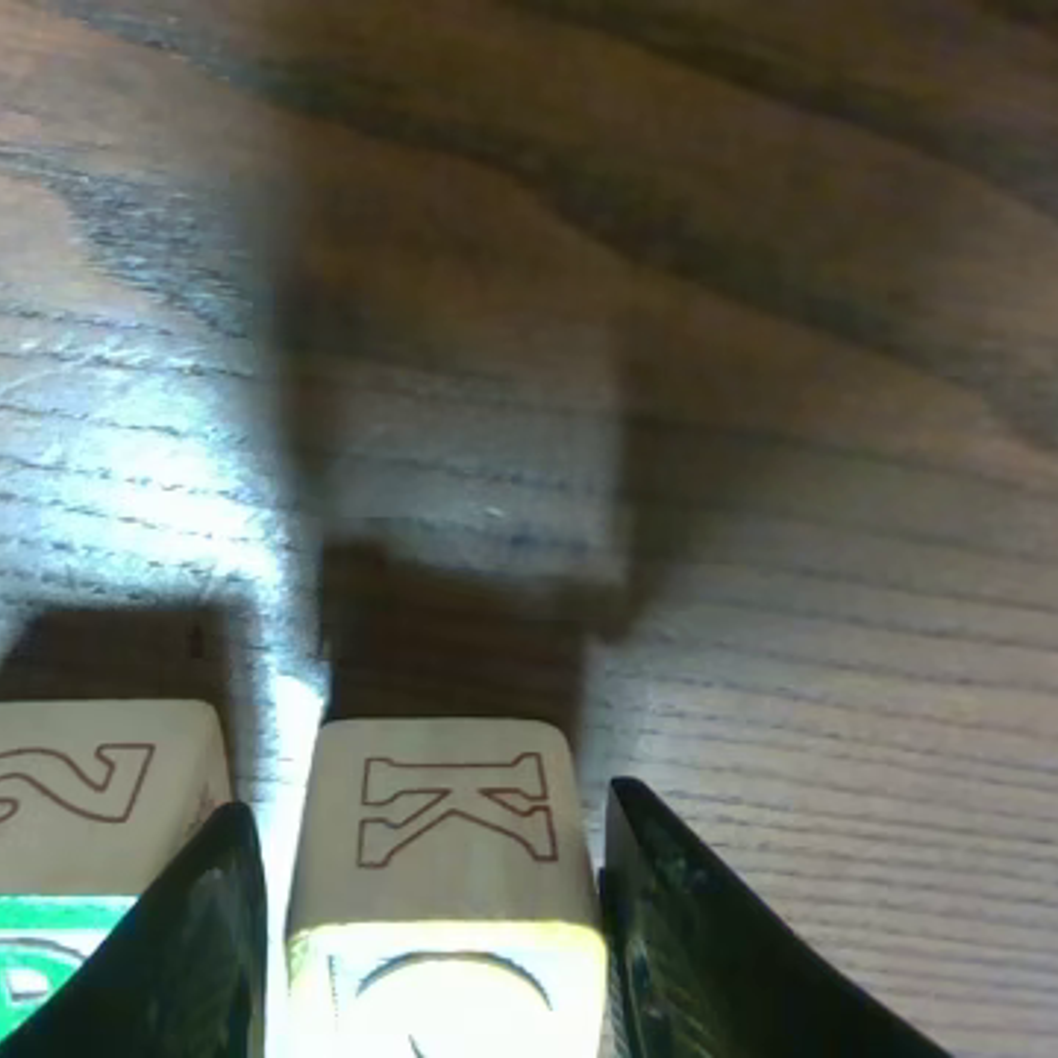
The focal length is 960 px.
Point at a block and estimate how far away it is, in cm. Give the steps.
Location: (448, 950)
Endpoints: (295, 889), (592, 889)
Apparent size = 592 - 295 = 297 px
Real size ≈ 2.8 cm
Depth = focal length * real size / apparent size = 960 * 2.8 / 297 = 9.1 cm
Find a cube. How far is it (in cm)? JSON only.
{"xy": [74, 789], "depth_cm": 9.9}
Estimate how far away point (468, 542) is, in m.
0.104
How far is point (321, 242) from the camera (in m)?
0.091
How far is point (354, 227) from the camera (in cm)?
9.0
